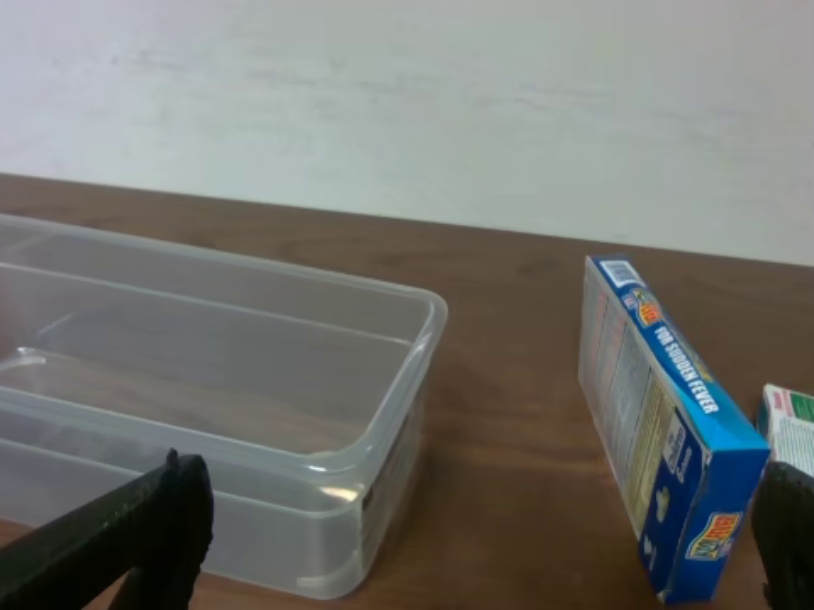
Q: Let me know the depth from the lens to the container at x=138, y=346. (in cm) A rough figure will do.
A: Roughly 35 cm.
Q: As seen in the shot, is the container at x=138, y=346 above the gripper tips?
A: Yes.
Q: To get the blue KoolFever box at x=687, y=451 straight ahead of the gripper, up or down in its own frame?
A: It's down.
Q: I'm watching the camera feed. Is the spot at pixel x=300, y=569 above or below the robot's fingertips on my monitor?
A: In the picture, the spot at pixel x=300, y=569 is below the robot's fingertips.
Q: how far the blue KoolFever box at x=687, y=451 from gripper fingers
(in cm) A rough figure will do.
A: About 16 cm from the blue KoolFever box.
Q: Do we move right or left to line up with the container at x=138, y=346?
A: Left, judging by the image.
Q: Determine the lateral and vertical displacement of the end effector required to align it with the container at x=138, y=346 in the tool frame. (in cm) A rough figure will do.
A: The gripper should go 22 cm left and 10 cm down.
